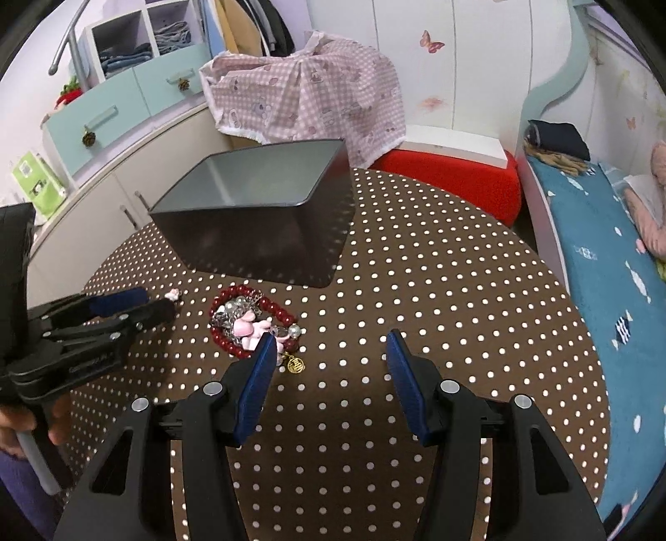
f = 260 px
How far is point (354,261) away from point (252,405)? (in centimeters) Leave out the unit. 13.3
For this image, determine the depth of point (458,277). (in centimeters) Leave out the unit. 16.5
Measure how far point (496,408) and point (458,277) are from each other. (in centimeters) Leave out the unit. 11.4
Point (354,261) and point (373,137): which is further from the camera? point (373,137)
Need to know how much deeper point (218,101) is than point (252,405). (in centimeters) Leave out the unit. 67.8
